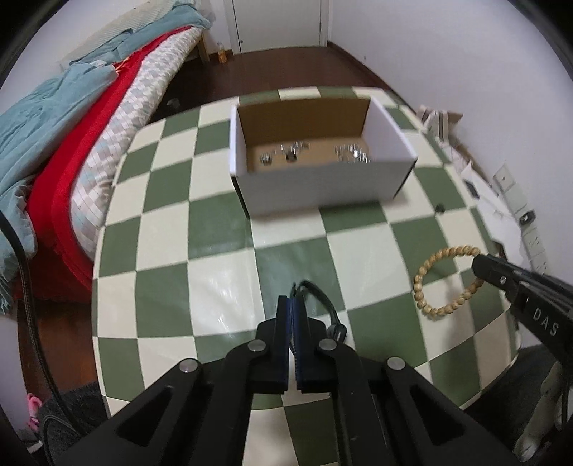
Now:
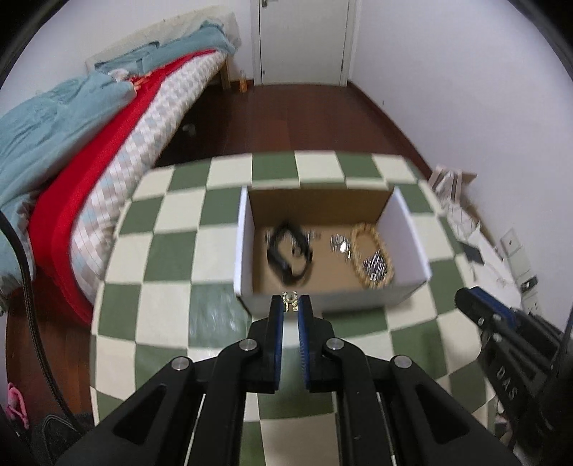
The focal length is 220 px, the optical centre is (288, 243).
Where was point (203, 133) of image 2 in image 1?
[187, 104]
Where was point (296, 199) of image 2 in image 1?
[282, 113]
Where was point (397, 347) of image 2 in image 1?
[400, 239]
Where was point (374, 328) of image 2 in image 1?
[373, 220]
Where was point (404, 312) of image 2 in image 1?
[400, 207]
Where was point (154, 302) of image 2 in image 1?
[153, 227]
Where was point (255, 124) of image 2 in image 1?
[238, 89]
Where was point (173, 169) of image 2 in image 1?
[164, 120]
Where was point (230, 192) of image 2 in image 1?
[221, 125]
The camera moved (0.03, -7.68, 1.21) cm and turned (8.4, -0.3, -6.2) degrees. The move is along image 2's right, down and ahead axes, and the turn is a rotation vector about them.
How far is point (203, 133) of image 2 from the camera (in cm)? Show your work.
In image 1: (187, 104)
Lens distortion: too large to triangulate
Estimated depth ≈ 123.6 cm
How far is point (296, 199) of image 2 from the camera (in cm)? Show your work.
In image 1: (282, 113)
Lens distortion: too large to triangulate
Estimated depth ≈ 24.9 cm
